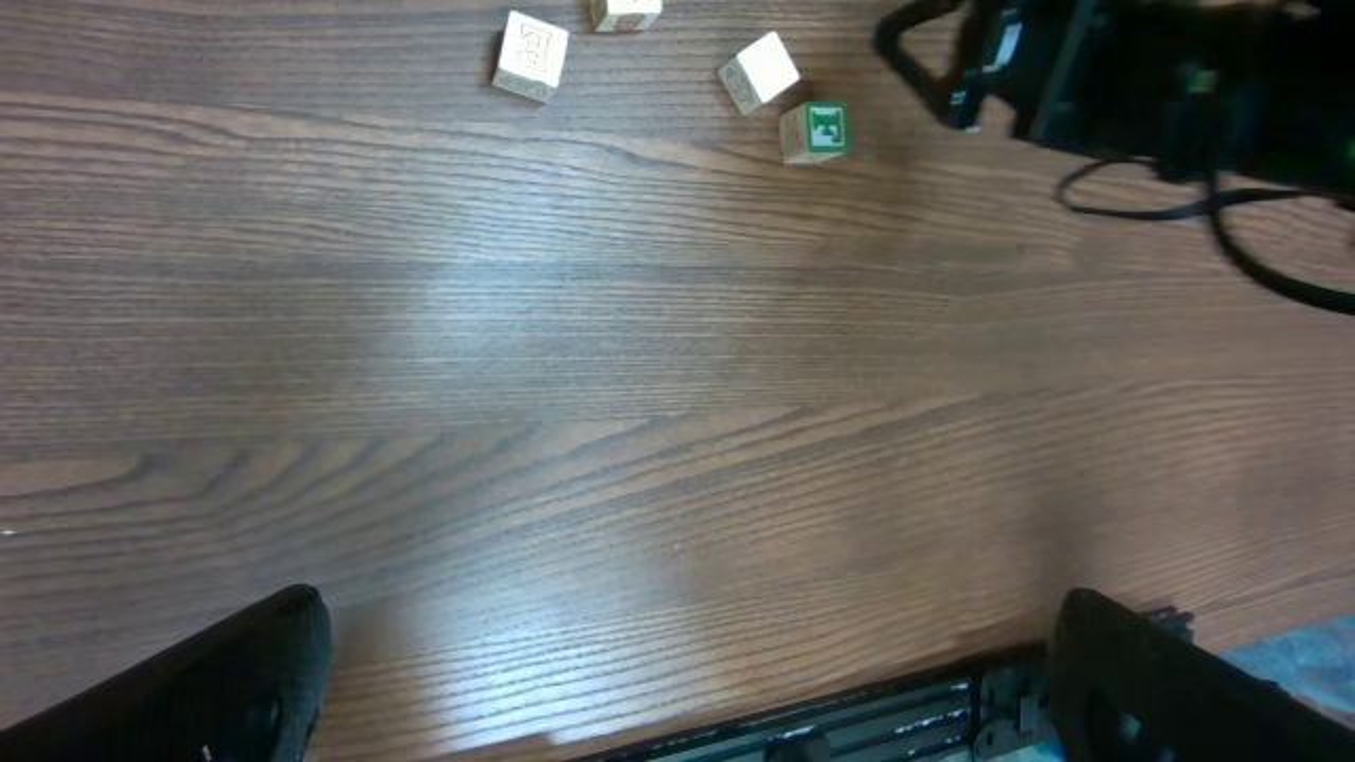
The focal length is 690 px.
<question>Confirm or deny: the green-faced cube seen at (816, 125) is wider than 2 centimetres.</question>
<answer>Yes</answer>
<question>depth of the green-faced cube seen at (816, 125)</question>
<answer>Approximately 40.2 centimetres.</answer>
